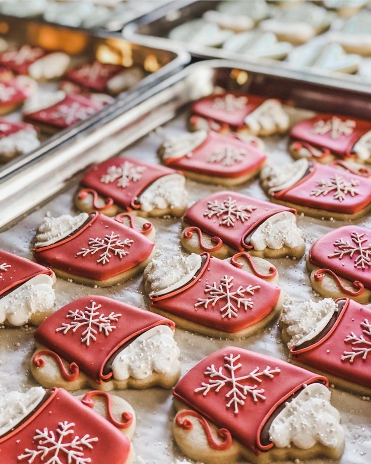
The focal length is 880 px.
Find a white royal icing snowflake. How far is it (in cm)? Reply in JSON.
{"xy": [235, 382], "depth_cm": 45.4}
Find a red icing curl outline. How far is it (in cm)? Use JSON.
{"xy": [206, 428], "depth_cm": 44.2}
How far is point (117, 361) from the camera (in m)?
0.468
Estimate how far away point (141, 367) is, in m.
0.465
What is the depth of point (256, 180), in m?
0.625
